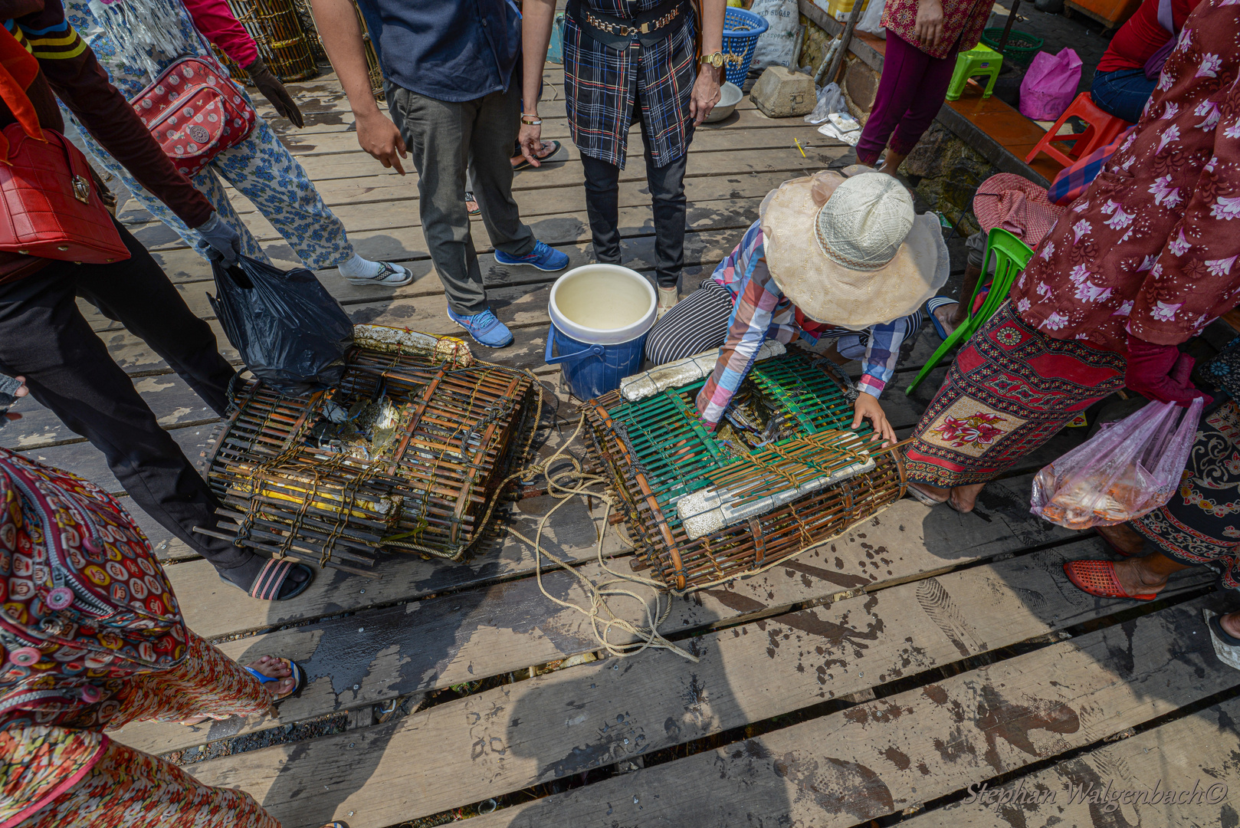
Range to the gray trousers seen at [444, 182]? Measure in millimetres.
1688
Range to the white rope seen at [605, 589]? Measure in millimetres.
1525
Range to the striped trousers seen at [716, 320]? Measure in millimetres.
1700
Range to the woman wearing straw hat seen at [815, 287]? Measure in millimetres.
1284
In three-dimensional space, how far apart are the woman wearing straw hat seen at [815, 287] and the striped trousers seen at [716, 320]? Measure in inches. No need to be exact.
17
